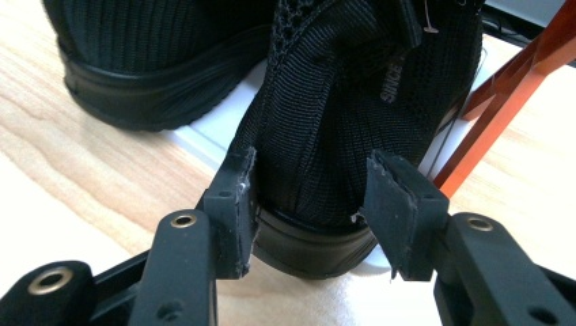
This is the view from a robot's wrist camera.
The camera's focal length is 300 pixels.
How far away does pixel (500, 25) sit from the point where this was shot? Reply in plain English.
The distance between the camera and pixel (500, 25) comes out to 1.589 m.
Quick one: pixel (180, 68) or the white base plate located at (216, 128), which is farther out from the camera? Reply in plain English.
From the camera's viewpoint, the farther of the white base plate located at (216, 128) and pixel (180, 68) is the white base plate located at (216, 128).
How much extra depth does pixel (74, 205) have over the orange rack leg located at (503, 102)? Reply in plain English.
The depth of pixel (74, 205) exceeds that of the orange rack leg located at (503, 102) by 0.028 m.
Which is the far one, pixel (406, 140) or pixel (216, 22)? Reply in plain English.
As for pixel (406, 140) and pixel (216, 22), the farther away is pixel (216, 22).
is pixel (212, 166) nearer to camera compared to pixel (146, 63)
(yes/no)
no
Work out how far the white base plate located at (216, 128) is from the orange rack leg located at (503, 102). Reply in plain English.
Measured in 3D, the distance from the white base plate located at (216, 128) to the orange rack leg located at (503, 102) is 0.157 m.
